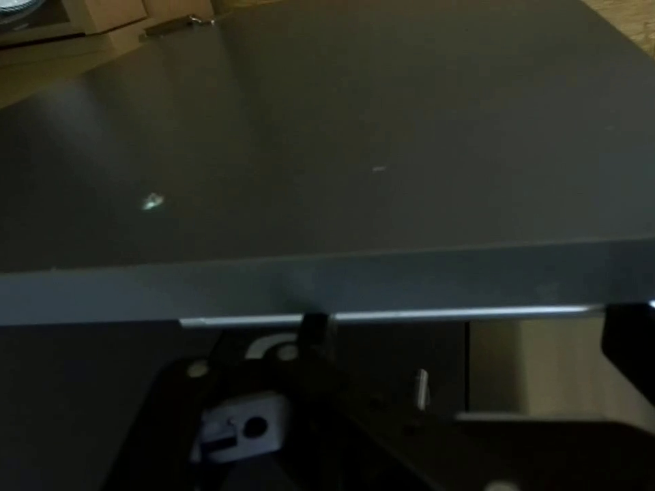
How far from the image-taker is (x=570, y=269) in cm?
11.2

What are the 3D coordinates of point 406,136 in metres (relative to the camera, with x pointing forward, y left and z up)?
(0.177, -0.029, 0.039)

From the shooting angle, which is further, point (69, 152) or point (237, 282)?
point (69, 152)

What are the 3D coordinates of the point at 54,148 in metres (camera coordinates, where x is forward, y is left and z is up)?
(0.248, 0.127, 0.045)

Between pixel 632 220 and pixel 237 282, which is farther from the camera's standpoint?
pixel 237 282

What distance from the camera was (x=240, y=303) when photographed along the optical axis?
0.457 ft

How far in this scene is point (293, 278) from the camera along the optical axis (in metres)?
0.131

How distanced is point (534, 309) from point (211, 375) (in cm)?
7.8

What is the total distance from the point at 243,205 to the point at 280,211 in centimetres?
1.4

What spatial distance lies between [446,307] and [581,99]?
0.103 metres

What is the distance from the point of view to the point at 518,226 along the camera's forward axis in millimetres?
117

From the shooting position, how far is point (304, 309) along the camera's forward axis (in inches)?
5.39

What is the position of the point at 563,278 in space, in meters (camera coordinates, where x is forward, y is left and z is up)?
(0.114, -0.056, -0.008)

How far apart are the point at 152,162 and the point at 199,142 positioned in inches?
0.85

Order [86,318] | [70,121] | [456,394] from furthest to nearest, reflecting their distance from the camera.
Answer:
1. [456,394]
2. [70,121]
3. [86,318]

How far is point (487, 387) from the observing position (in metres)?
0.455

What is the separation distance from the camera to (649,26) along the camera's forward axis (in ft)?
2.187

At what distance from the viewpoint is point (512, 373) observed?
46.4 centimetres

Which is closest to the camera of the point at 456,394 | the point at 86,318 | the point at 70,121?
the point at 86,318

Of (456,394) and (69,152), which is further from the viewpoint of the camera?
(456,394)

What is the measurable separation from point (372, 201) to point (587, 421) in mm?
78

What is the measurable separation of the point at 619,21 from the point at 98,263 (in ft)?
2.557

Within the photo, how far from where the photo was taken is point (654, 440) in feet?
0.253
